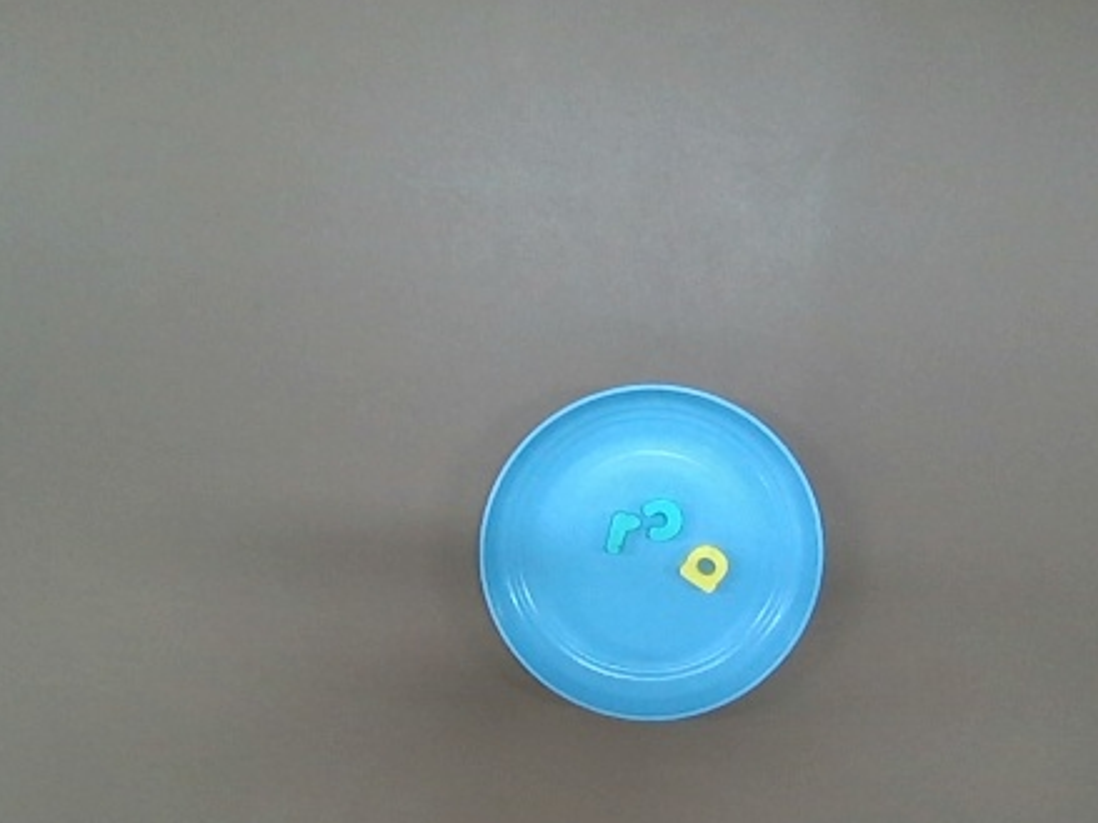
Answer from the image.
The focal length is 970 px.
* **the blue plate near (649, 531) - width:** 20 centimeters
